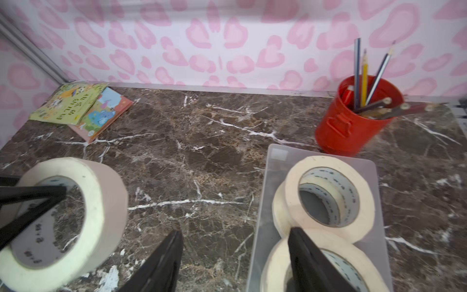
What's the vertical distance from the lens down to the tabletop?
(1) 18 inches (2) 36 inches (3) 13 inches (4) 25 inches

(3)

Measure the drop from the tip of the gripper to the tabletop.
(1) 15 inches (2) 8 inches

(2)

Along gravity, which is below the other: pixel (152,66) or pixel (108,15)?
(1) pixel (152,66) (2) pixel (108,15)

(1)

